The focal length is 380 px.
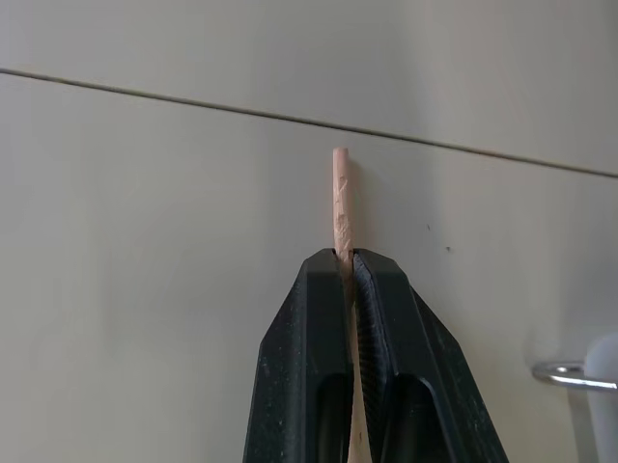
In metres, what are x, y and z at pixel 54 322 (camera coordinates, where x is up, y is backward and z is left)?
(-0.021, -0.090, 0.060)

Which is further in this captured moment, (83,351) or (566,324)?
(566,324)

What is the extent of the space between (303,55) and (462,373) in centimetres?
9.7

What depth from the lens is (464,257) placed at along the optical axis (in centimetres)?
11.7

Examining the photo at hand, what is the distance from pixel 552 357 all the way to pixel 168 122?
134 mm

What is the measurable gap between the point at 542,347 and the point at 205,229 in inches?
4.27

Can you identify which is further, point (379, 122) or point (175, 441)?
point (379, 122)

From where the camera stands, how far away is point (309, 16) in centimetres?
11.8

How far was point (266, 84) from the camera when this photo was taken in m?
0.110

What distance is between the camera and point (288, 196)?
0.346 feet

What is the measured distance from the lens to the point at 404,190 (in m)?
0.117

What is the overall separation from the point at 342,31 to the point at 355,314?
0.089 metres

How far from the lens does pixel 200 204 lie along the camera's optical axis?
100 mm

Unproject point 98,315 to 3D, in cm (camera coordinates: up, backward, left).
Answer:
(-2.0, -9.0, 5.0)

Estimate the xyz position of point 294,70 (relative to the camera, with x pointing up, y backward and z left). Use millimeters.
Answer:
(49, -113, 4)

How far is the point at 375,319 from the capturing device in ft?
0.228

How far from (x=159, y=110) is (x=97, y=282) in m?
0.047

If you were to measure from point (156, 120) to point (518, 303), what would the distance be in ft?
0.389

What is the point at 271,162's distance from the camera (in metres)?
0.106

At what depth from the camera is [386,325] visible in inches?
2.63

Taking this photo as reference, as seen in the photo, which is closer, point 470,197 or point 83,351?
point 83,351
